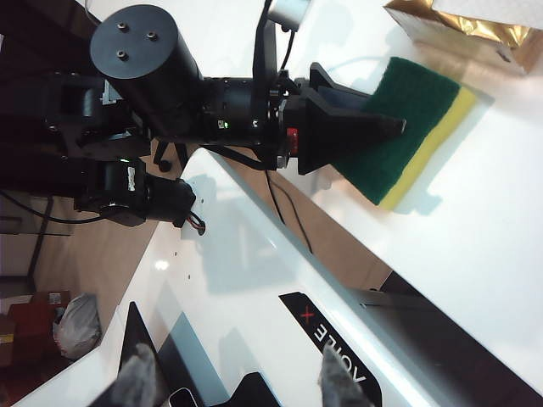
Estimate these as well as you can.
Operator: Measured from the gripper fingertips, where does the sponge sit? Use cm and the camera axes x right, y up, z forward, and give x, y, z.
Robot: (11.1, 9.1, 18.6)
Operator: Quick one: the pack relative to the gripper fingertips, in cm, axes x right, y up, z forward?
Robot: (12.1, 14.6, 14.2)
